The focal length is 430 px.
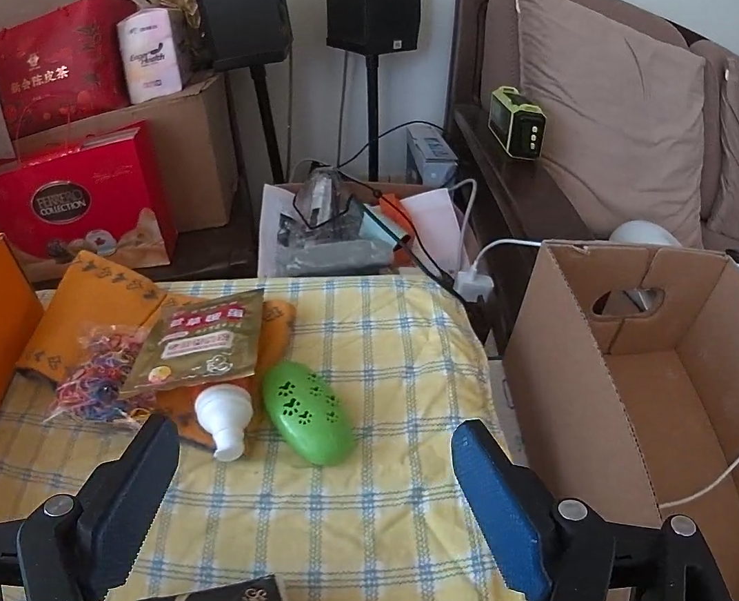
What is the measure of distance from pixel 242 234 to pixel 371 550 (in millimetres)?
642

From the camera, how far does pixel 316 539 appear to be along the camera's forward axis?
0.669 ft

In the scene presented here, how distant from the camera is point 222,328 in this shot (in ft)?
0.90

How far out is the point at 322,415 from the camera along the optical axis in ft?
0.78

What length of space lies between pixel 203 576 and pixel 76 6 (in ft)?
2.47

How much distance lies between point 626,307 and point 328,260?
15.38 inches

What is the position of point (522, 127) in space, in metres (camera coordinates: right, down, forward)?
(0.243, -0.265, 0.592)

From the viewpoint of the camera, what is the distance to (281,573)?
188mm

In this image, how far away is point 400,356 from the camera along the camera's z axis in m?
0.30

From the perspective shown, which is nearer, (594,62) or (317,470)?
(317,470)

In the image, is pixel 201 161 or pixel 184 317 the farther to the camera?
pixel 201 161

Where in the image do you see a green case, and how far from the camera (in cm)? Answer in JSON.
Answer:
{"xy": [307, 412], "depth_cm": 23.8}

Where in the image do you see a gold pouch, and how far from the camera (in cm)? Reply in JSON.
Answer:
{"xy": [203, 349], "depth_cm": 25.3}

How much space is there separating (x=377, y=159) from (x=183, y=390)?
847mm

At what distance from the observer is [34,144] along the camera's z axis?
52.5 centimetres

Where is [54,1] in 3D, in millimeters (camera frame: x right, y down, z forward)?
(-651, -667, 551)

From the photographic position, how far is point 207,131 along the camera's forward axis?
0.63 meters

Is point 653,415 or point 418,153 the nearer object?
point 653,415

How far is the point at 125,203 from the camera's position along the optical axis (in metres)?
0.57
